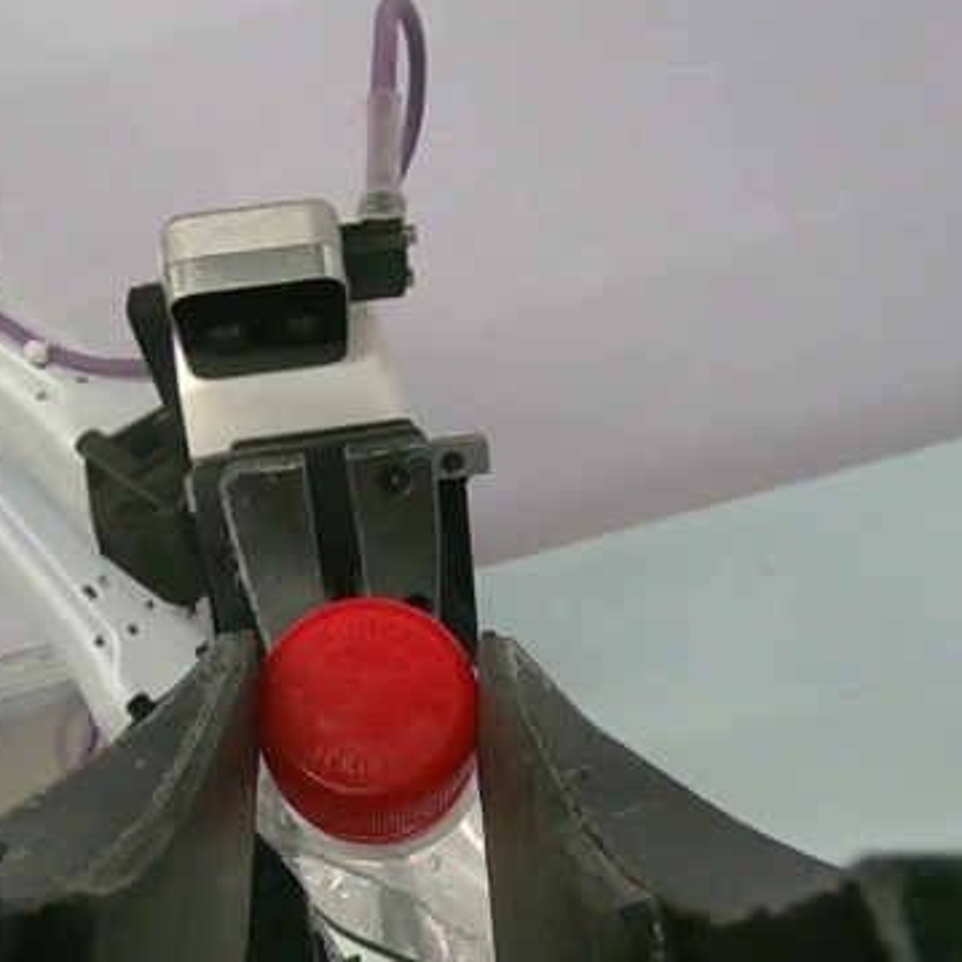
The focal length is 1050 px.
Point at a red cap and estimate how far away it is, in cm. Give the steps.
Position in the image: (371, 695)
Opposite edges: (369, 598), (369, 840)
Span in the image = 840 − 598 = 242 px
True span ≈ 3.2 cm
Depth = focal length × true span ÷ span in the image = 1050 × 3.2 ÷ 242 = 13.9 cm
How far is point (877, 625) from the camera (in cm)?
70.3
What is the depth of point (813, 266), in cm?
84.2
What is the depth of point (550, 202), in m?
0.783
